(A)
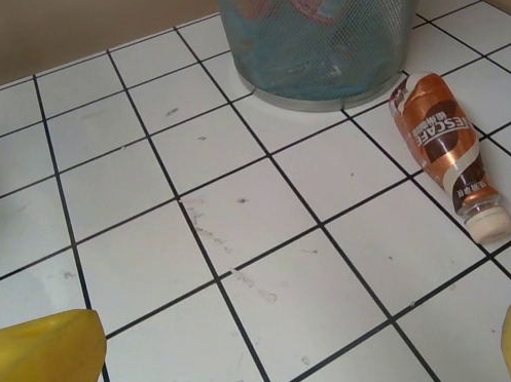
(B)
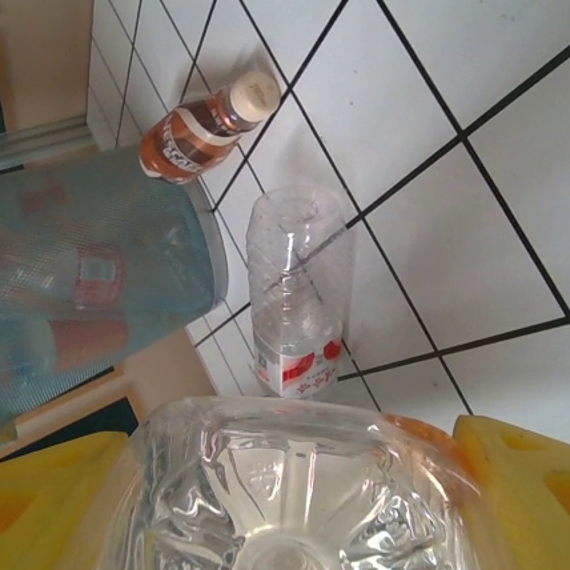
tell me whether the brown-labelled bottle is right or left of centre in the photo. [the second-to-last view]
right
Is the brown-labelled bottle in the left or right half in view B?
left
